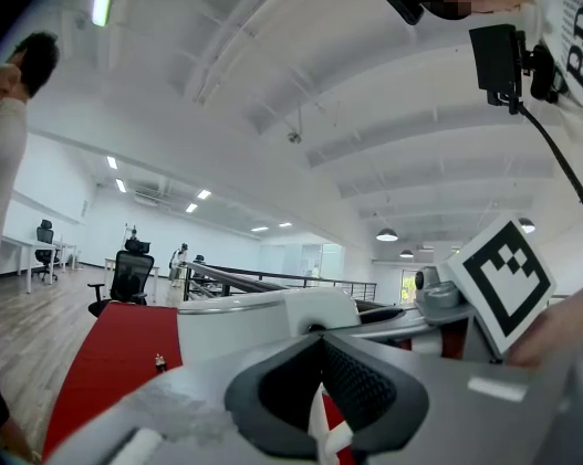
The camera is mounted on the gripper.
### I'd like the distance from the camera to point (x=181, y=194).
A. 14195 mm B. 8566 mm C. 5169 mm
C

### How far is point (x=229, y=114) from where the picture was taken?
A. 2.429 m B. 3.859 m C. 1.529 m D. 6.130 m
A

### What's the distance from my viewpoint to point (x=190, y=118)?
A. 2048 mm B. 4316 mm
A

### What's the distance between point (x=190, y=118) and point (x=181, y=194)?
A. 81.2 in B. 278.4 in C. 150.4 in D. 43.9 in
C

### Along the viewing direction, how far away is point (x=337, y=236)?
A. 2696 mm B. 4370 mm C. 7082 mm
B

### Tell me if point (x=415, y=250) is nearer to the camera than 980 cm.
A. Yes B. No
A

